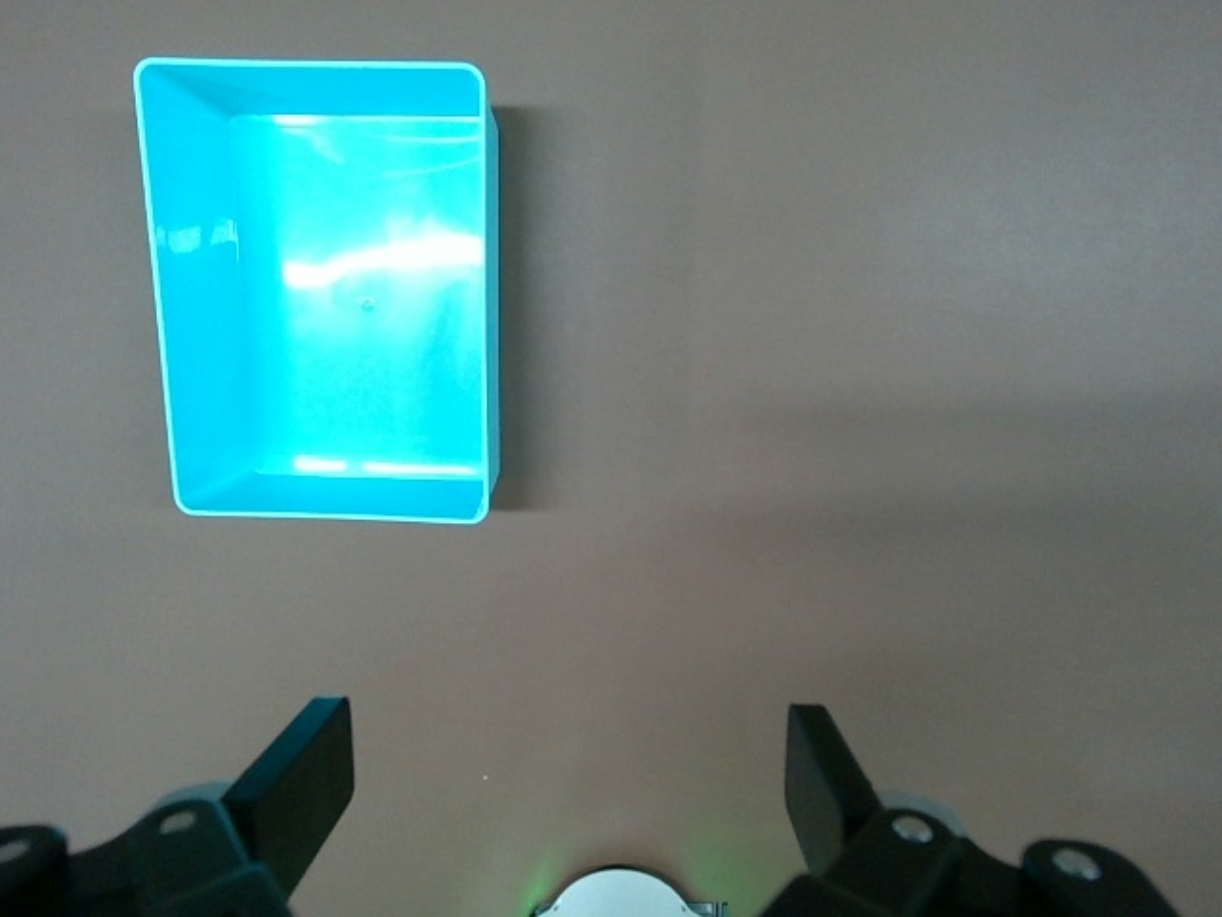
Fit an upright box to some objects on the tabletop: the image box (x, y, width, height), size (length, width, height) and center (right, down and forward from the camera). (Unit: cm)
- blue plastic bin: [134, 59, 364, 464]; [32.5, 24.8, 9.4]; [-20.3, -12.0, 57.9] cm

